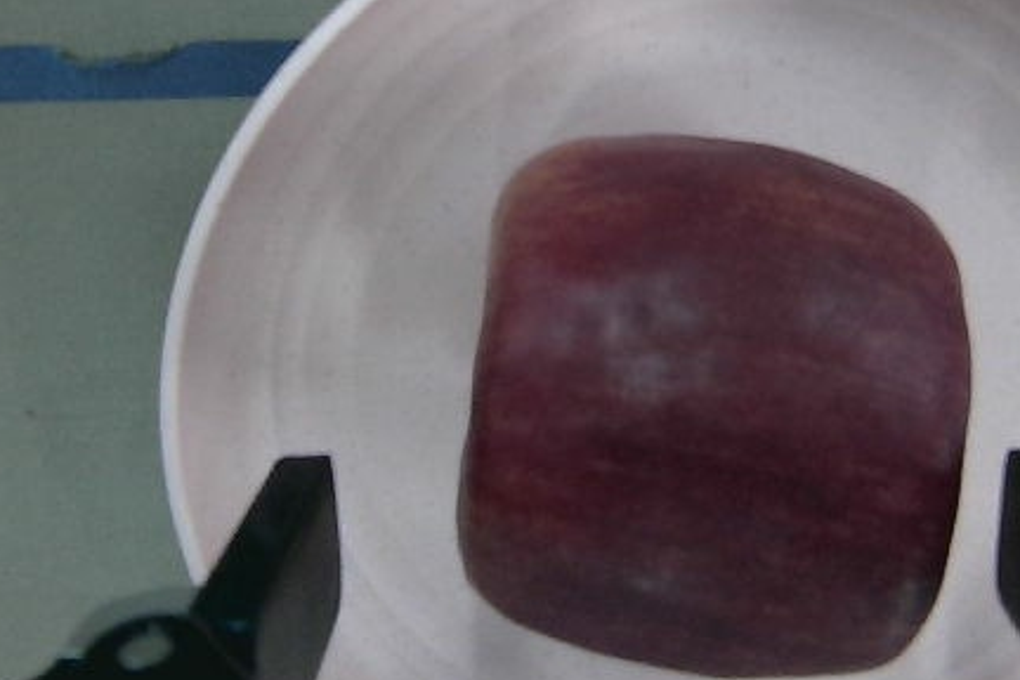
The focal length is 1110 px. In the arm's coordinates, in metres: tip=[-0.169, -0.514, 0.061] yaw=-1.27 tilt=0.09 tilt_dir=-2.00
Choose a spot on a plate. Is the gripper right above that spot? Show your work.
Plate: at (888, 3)
Going straight down, the gripper lands at: (665, 486)
Gap right in the image ≈ 0.041 m
Gap up in the image ≈ 0.065 m
Image right, in the arm's axes = (cos(yaw), sin(yaw)) = (cos(-1.27), sin(-1.27)) = (0.296, -0.955)
Image up, in the arm's axes = (-sin(yaw), cos(yaw)) = (0.955, 0.296)
Move = gap right × image right + gap up × image up = 0.041 × (0.296, -0.955) + 0.065 × (0.955, 0.296) = (0.074, -0.020) m
Target = tip + move = (-0.169, -0.514) + (0.074, -0.020) = (-0.095, -0.534) m
Distance to move = √(0.074² + (-0.020)²) = 0.077 m
Lined up (within 0.02 m)? 0.077 ≥ 0.02, so no
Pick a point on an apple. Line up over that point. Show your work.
Apple: at (721, 374)
Going straight down, the gripper lands at: (665, 486)
Gap right in the image ≈ 0.004 m
Gap up in the image ≈ 0.028 m
Image right, in the arm's axes = (cos(yaw), sin(yaw)) = (cos(-1.27), sin(-1.27)) = (0.296, -0.955)
Image up, in the arm's axes = (-sin(yaw), cos(yaw)) = (0.955, 0.296)
Move = gap right × image right + gap up × image up = 0.004 × (0.296, -0.955) + 0.028 × (0.955, 0.296) = (0.028, 0.004) m
Target = tip + move = (-0.169, -0.514) + (0.028, 0.004) = (-0.141, -0.510) m
Distance to move = √(0.028² + 0.004²) = 0.028 m
Lined up before moving (within 0.02 m)? 0.028 ≥ 0.02, so no
